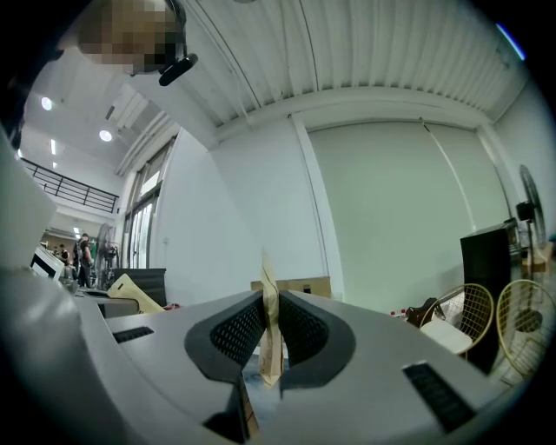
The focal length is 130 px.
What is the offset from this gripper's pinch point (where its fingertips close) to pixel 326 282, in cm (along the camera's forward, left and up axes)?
(71.0, -33.4, -34.8)

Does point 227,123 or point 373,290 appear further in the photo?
point 227,123

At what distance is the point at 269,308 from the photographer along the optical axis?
0.095 meters

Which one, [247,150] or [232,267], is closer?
[232,267]

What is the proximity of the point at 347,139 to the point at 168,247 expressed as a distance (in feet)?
8.415

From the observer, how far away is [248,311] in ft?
0.262

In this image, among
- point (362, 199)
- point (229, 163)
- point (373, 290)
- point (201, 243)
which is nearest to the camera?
point (373, 290)

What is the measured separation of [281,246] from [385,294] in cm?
94.6

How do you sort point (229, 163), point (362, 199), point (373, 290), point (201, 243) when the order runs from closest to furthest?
point (373, 290) < point (362, 199) < point (201, 243) < point (229, 163)

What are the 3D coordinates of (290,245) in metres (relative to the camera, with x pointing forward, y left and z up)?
(0.994, -0.097, -0.168)

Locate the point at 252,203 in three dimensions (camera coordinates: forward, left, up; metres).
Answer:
(1.178, 0.233, 0.182)

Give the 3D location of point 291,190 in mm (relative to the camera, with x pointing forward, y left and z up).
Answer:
(1095, -116, 281)

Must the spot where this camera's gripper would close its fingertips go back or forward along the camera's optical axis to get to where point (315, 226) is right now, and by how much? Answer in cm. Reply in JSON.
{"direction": "forward", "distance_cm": 86.4}

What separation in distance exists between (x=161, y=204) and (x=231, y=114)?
5.780 ft

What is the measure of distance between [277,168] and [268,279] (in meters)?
1.225

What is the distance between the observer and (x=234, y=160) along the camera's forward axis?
138.4 cm

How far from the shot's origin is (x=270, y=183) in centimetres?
116.9

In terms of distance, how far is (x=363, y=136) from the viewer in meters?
1.168

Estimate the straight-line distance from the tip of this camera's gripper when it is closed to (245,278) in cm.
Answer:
105.2

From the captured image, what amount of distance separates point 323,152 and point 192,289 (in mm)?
2035

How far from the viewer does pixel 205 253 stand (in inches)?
48.03

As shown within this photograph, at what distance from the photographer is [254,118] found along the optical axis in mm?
1305

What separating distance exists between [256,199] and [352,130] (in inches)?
53.95

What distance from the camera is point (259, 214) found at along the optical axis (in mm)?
1133

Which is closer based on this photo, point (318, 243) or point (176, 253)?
point (318, 243)

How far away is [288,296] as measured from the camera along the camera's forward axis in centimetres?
9.3

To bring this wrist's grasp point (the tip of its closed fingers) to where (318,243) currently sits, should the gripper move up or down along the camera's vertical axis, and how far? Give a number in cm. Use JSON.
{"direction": "down", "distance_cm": 9.5}
